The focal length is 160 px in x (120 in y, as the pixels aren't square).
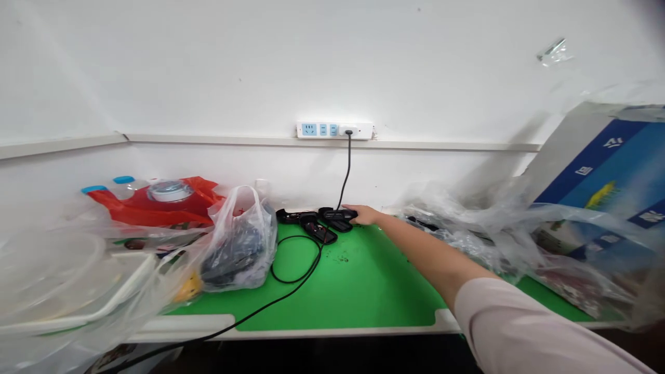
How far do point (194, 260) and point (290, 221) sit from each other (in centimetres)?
27.9

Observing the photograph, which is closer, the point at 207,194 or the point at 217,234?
the point at 217,234

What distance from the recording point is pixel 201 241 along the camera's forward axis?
14.32 inches

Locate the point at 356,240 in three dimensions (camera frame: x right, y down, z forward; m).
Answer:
(0.058, 0.209, 0.481)

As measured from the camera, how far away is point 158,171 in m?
0.534

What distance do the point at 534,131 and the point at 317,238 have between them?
716 millimetres

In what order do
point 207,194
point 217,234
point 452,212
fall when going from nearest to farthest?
point 217,234
point 207,194
point 452,212

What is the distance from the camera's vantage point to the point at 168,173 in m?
0.532

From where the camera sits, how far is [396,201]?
58.8 cm

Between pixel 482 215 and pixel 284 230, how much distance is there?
22.10 inches

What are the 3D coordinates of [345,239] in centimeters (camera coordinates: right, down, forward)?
(2.7, 20.4, 48.6)

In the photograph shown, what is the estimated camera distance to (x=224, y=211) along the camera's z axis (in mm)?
340

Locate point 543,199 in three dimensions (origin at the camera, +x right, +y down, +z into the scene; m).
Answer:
(0.567, 0.046, 0.446)

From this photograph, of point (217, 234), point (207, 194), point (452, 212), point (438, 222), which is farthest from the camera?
point (438, 222)

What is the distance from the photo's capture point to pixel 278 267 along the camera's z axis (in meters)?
0.388

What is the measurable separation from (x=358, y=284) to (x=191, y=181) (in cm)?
51.1

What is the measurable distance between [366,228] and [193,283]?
44.3 cm

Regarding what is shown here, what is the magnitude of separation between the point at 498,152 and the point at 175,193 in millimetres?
887

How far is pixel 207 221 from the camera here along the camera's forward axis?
0.387 metres

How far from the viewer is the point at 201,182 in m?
0.394

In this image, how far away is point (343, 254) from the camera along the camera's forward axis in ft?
1.423

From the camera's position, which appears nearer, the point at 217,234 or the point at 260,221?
the point at 217,234
